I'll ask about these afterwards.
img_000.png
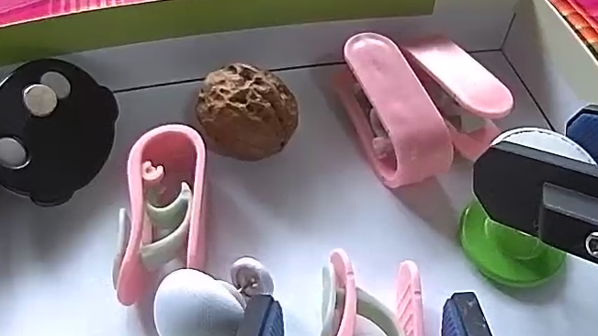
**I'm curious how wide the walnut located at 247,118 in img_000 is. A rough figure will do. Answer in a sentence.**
I'd put it at 30 mm.

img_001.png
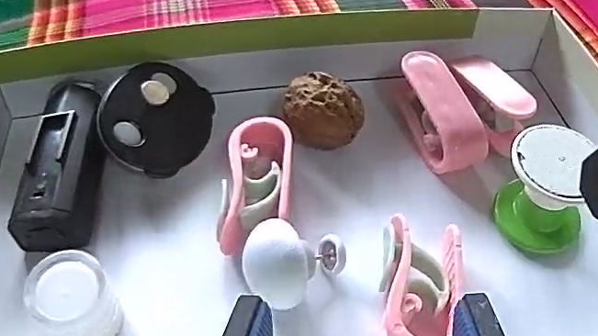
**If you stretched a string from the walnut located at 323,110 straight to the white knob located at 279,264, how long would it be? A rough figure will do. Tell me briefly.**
approx 62 mm

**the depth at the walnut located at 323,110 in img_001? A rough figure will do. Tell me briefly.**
194 mm from the camera.

